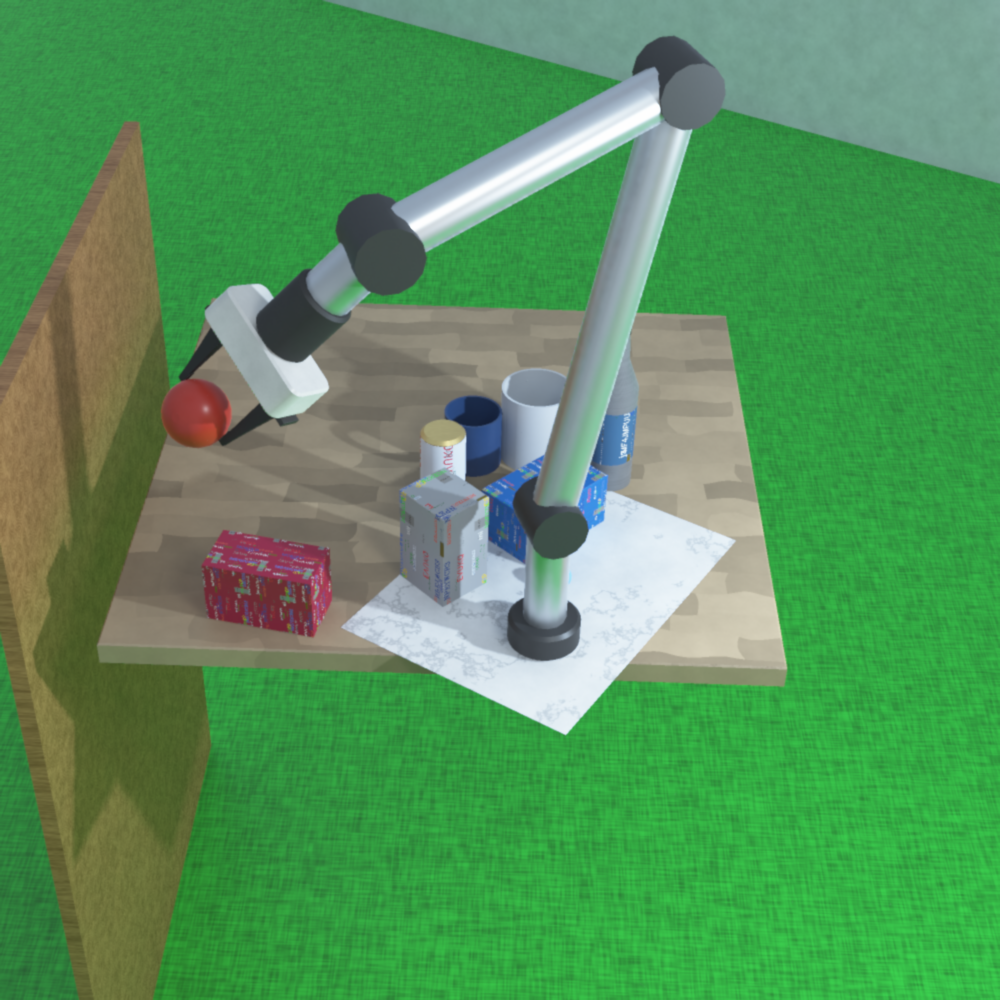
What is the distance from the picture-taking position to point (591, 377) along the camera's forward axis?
1.572 metres

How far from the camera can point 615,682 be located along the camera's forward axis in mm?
3113

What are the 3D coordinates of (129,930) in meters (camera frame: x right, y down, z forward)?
(-0.537, 0.624, 2.334)

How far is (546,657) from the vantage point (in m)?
1.755

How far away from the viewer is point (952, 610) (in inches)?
130.34

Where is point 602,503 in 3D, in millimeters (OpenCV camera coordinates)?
(124, 4, 1944)

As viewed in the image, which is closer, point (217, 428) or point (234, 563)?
point (217, 428)

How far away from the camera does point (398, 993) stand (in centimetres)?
253.4

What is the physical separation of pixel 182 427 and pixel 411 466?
2.045 ft

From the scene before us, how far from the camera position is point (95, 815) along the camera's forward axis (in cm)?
211.1

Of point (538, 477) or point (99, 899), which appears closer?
point (538, 477)

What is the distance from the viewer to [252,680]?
3091 mm

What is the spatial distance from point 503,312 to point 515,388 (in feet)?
1.096

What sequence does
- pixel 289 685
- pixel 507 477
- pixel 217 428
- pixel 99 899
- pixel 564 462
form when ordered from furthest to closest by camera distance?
pixel 289 685 → pixel 99 899 → pixel 507 477 → pixel 564 462 → pixel 217 428

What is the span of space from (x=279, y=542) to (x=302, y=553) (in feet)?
0.109

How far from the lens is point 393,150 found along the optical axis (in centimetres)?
499.8

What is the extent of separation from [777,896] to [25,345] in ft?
5.267

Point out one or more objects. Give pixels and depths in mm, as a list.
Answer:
- mug (479, 432): 1994 mm
